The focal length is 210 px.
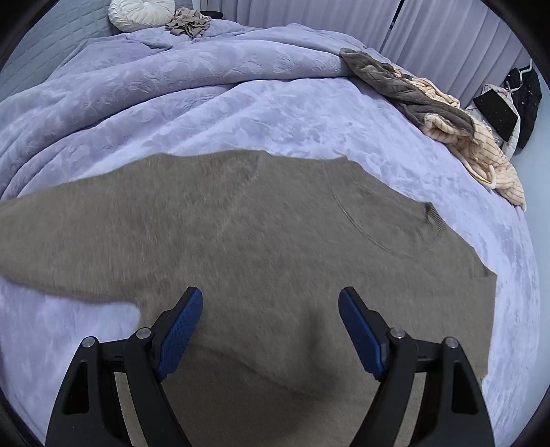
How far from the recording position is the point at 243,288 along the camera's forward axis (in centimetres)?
15.3

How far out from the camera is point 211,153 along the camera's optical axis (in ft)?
0.691

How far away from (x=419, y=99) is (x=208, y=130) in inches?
18.17

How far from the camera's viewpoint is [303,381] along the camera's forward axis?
129mm

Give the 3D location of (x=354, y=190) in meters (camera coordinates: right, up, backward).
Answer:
(0.093, 0.049, -0.216)

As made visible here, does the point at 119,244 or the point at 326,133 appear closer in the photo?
the point at 119,244

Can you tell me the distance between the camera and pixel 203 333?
5.25 inches

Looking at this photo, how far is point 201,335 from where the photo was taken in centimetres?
13.3

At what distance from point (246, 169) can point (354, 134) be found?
0.179 m

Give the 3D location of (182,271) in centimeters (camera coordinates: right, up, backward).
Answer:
(-6.5, -2.7, -14.7)

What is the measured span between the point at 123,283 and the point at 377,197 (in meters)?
0.266

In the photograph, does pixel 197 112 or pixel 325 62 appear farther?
pixel 325 62

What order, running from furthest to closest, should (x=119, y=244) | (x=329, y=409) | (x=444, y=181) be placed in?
(x=444, y=181) > (x=119, y=244) > (x=329, y=409)

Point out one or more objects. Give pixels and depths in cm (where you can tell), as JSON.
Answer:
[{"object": "crumpled beige garment", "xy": [189, 22]}, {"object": "lavender blanket", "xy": [240, 102], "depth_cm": 27.1}, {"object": "round white cushion", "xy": [141, 12]}, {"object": "taupe knit sweater", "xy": [261, 224], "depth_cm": 17.8}]

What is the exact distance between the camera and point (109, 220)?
154 mm

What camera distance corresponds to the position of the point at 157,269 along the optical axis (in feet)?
0.469

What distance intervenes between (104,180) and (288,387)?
0.261 metres

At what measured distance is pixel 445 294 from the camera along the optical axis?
0.573ft
